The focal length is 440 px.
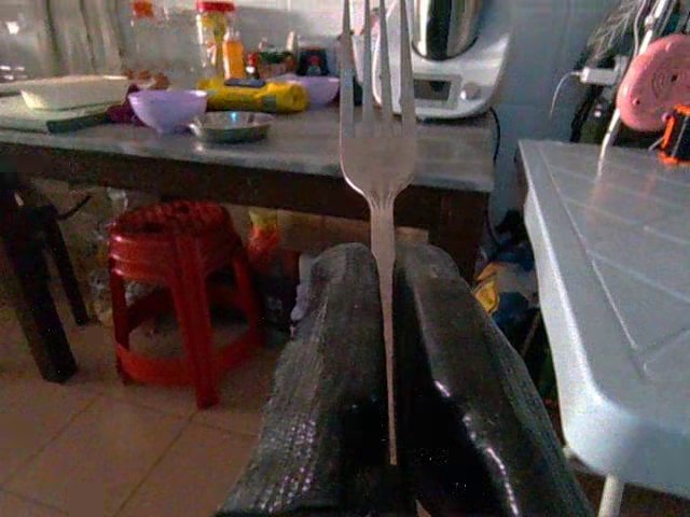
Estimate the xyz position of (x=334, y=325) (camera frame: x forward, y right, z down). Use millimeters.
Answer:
(66, -2, 11)

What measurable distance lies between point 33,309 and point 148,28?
86.9 cm

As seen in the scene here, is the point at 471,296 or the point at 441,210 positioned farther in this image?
the point at 441,210

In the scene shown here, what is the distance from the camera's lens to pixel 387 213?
115 millimetres

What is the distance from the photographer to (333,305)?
71mm

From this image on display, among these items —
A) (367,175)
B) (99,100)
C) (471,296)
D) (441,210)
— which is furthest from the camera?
(99,100)

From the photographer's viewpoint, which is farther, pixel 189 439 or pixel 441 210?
pixel 189 439

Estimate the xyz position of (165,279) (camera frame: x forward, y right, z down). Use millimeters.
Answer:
(986, -408, 62)

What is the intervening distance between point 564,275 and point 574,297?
0.04 m

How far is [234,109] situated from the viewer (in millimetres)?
1006

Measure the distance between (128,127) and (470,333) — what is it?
3.097ft

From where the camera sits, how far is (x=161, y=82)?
125.6 centimetres

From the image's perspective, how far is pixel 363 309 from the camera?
7.0 centimetres

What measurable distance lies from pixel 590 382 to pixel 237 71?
112.5 cm

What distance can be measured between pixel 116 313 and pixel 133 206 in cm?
45.7

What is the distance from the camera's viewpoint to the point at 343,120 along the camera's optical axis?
0.13m

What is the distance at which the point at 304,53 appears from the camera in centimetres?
119.5

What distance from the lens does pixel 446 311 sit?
6.8 centimetres

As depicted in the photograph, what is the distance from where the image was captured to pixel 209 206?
3.738ft

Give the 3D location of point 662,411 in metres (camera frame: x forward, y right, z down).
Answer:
(0.215, 0.156, 0.079)

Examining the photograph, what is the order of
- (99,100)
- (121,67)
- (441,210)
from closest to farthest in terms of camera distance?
(441,210), (99,100), (121,67)

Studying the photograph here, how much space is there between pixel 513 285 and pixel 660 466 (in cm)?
72.1

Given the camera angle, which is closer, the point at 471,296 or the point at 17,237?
the point at 471,296
